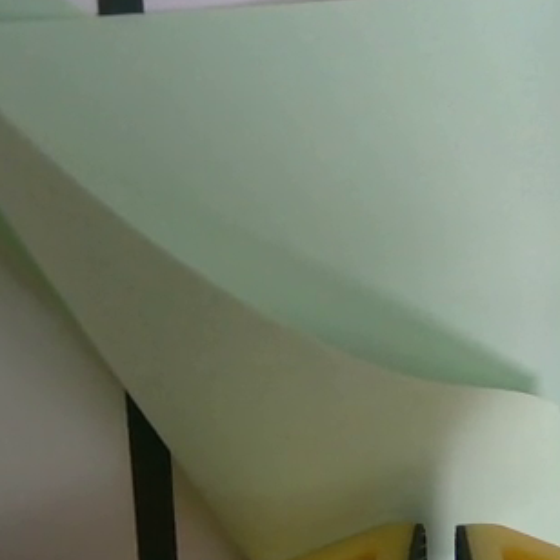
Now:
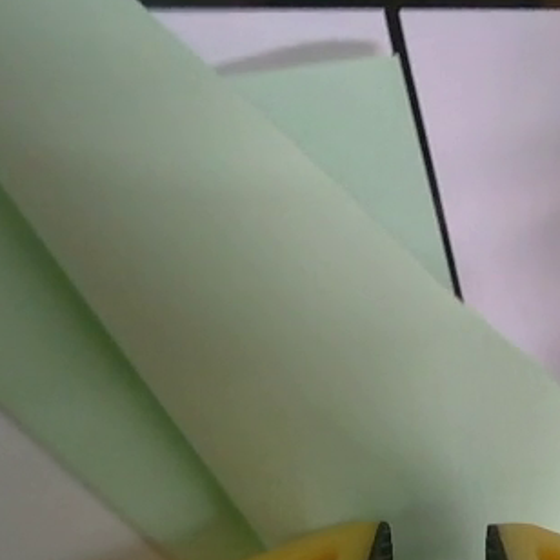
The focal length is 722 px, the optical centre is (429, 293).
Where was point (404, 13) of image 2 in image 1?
out of view
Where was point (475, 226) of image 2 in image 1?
out of view
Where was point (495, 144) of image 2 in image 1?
out of view
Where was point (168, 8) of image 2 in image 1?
out of view
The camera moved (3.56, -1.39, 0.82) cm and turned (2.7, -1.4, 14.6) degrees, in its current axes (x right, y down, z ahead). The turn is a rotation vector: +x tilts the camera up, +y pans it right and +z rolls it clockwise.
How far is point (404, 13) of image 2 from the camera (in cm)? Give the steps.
Match in image 1: out of view, so can't triangulate
Depth ≈ 12.3 cm
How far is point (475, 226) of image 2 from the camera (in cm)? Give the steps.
Match in image 1: out of view, so can't triangulate
Depth ≈ 13.5 cm
